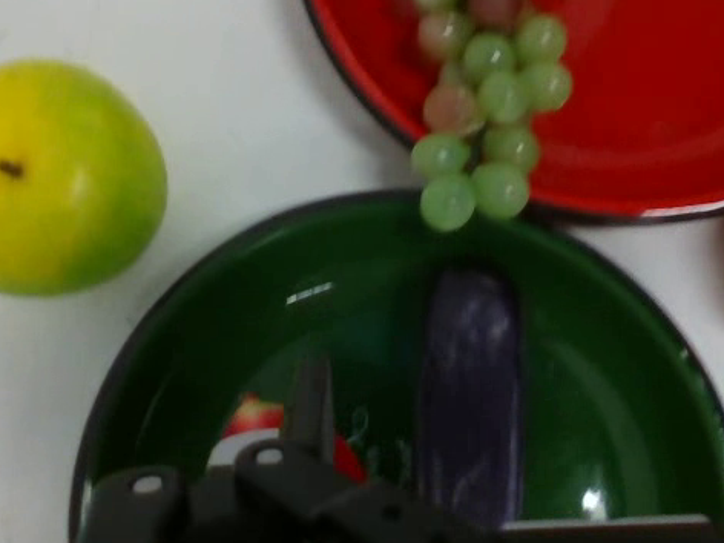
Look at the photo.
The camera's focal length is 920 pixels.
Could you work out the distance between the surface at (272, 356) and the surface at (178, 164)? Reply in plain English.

The distance separating the surface at (272, 356) and the surface at (178, 164) is roughly 3.3 inches.

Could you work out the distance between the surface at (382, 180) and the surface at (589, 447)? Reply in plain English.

The distance separating the surface at (382, 180) and the surface at (589, 447) is roughly 4.9 inches.

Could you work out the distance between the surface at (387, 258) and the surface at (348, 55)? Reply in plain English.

The distance separating the surface at (387, 258) and the surface at (348, 55) is roughly 2.9 inches.

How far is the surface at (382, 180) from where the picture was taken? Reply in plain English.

Measured from the camera, the surface at (382, 180) is 13.8 inches away.

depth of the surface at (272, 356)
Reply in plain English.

From where the picture was taken, the surface at (272, 356) is about 13.3 inches away.

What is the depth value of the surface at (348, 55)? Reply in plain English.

Along the camera's viewing axis, the surface at (348, 55) is 12.9 inches out.

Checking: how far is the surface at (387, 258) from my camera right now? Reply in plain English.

The surface at (387, 258) is at a depth of 13.3 inches.

